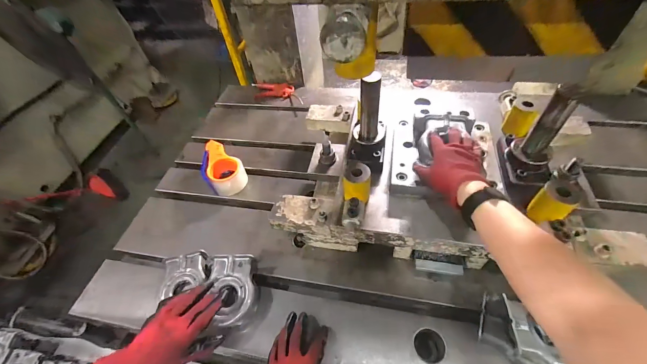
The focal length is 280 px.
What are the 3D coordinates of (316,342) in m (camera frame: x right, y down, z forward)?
(-0.012, 0.261, 0.462)

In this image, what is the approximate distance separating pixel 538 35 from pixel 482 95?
65.1 cm

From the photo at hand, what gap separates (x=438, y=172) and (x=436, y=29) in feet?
0.689

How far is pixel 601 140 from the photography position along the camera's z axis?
72.2 centimetres

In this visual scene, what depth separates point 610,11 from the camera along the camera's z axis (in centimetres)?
27.4

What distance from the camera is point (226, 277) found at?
0.545 m

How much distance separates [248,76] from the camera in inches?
52.34

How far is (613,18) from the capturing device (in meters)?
0.276

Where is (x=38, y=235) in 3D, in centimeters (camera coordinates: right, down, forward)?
(-209.3, 39.4, 208.3)

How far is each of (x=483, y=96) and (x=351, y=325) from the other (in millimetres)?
786

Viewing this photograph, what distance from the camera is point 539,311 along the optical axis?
0.297 m

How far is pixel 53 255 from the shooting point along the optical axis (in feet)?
6.967

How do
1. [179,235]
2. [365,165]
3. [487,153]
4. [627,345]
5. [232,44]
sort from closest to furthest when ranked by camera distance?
[627,345] → [365,165] → [487,153] → [179,235] → [232,44]

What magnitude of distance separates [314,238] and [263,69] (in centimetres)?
70.2

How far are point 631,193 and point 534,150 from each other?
0.391 m

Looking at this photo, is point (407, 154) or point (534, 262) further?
point (407, 154)

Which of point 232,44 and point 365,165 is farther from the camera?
point 232,44

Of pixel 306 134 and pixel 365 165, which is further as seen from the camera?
pixel 306 134

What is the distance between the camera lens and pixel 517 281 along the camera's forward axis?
0.323 m

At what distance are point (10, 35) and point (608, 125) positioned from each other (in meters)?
3.153

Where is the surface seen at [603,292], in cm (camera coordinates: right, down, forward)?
(25.6, 10.1, 25.9)

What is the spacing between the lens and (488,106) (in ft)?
2.794

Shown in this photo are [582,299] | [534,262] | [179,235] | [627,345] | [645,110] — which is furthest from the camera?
[645,110]
